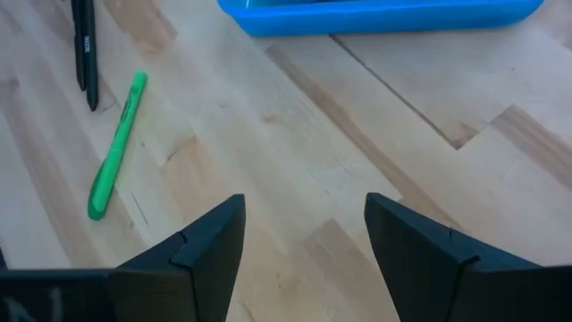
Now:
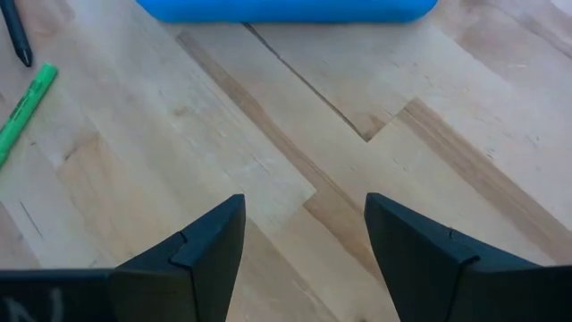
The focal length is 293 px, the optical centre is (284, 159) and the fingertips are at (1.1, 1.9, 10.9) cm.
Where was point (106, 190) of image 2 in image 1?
[203, 188]
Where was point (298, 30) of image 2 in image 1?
[384, 40]
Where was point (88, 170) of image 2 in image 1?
[187, 169]
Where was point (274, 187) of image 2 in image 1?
[359, 191]
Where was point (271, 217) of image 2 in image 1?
[355, 220]
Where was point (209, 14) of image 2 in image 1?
[299, 28]
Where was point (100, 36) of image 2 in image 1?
[198, 51]
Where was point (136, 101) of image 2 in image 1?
[228, 108]
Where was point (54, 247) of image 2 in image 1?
[157, 233]
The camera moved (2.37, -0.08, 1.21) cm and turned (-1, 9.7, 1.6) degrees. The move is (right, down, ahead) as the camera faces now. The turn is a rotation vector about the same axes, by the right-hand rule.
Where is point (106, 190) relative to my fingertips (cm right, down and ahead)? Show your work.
Same point in image 1: (203, 188)
Lens distortion: small
Corrected for the turn = (203, 188) rotated by (1, -9.7, -1.6) degrees = (147, 188)
Disparity in x = 147 − 106 = 41 px
Pixels from centre = 147 − 284 = -137 px
Depth = (focal length × move right − pixels from centre × move ahead) ÷ disparity = (293 × 2.37 − (-137) × 1.21) ÷ 41 = (694.41 − (-165.77)) ÷ 41 = 860.18 ÷ 41 = 21.0 cm
Right of the camera = (x − centre x) × depth ÷ focal length = (106 − 284) × 21.0 ÷ 293 = -12.8 cm
Down from the camera = (y − centre y) × depth ÷ focal length = (190 − 159) × 21.0 ÷ 293 = 2.2 cm
Offset = (right, down, depth) − fingertips = (-12.8, 2.2, 21.0) − (1.1, 1.9, 10.9) = (-13.9, 0.3, 10.1) cm
If I closed now, would that point be between the fingertips? no
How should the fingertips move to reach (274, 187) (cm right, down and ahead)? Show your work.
Same point in image 1: (359, 191)
Lens distortion: small
Corrected for the turn = (359, 191) rotated by (1, -9.7, -1.6) degrees = (309, 184)
Disparity in x = 309 − 274 = 35 px
Pixels from centre = 309 − 284 = 25 px
Depth = (focal length × move right − pixels from centre × move ahead) ÷ disparity = (293 × 2.37 − 25 × 1.21) ÷ 35 = (694.41 − 30.25) ÷ 35 = 664.16 ÷ 35 = 19.0 cm
Right of the camera = (x − centre x) × depth ÷ focal length = (274 − 284) × 19.0 ÷ 293 = -0.6 cm
Down from the camera = (y − centre y) × depth ÷ focal length = (187 − 159) × 19.0 ÷ 293 = 1.8 cm
Offset = (right, down, depth) − fingertips = (-0.6, 1.8, 19.0) − (1.1, 1.9, 10.9) = (-1.7, -0.1, 8.1) cm
If I closed now, would that point be between the fingertips? no
